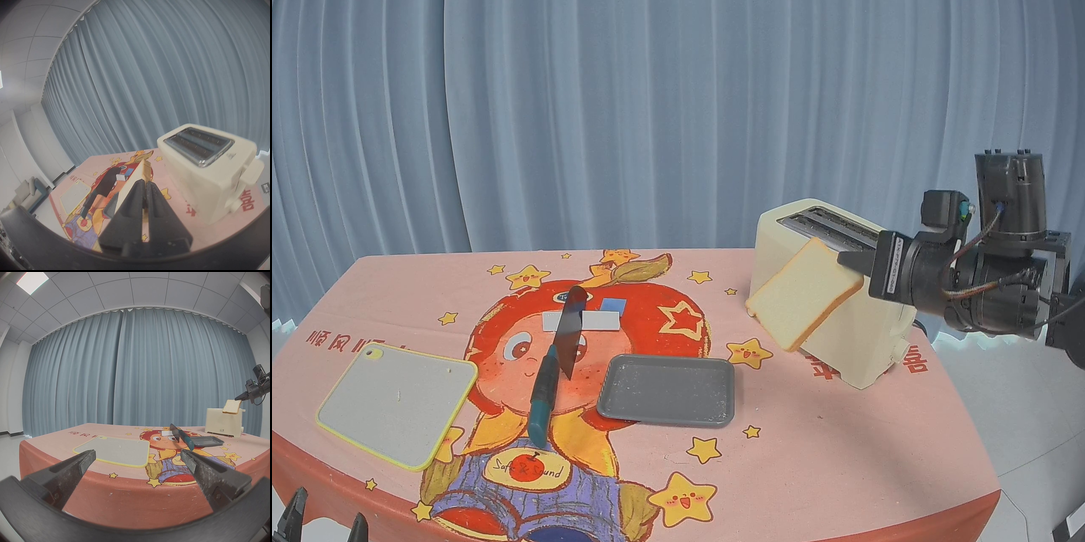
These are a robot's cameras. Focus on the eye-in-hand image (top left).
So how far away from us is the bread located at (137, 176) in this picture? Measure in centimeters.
11.0
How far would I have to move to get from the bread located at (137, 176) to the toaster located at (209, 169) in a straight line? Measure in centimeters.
10.2
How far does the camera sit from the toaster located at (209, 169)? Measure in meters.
0.098
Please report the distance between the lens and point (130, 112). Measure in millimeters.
1114
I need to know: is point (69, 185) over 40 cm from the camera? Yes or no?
Yes.
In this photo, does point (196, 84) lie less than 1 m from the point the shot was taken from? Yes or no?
Yes.
